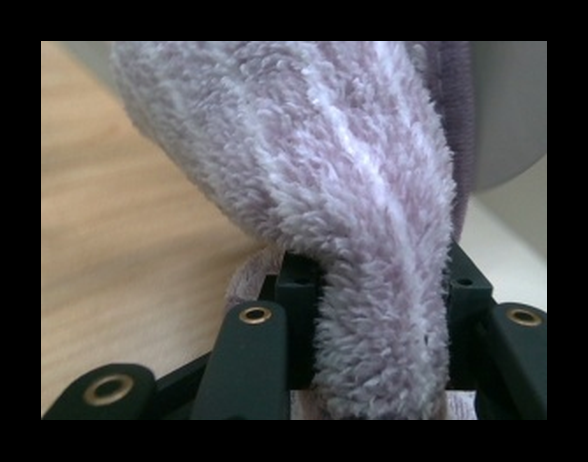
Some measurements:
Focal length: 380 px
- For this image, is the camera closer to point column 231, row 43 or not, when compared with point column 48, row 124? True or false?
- true
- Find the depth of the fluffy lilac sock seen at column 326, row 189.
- It's 78 millimeters away.
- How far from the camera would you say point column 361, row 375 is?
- Estimated at 72 millimeters.
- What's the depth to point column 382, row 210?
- That's 76 millimeters.
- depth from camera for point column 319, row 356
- Somewhere near 77 millimeters.
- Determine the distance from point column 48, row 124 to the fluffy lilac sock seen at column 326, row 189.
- Roughly 211 millimeters.
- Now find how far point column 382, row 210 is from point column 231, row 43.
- It's about 48 millimeters.
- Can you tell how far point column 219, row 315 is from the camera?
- I'd estimate 158 millimeters.
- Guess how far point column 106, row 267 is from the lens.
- Approximately 167 millimeters.
